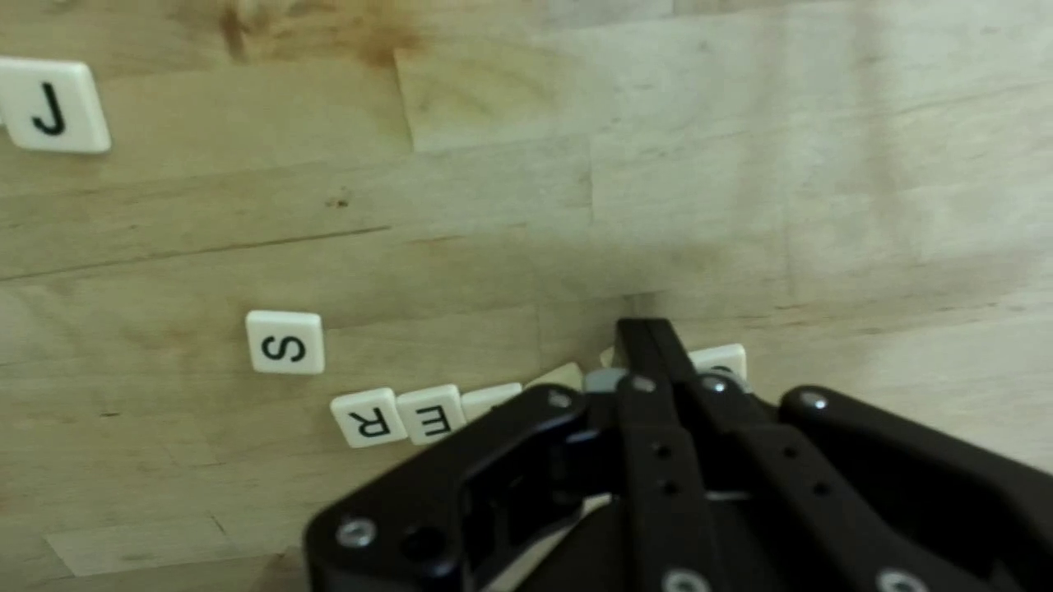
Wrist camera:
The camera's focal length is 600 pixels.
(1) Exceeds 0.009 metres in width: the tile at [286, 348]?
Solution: yes
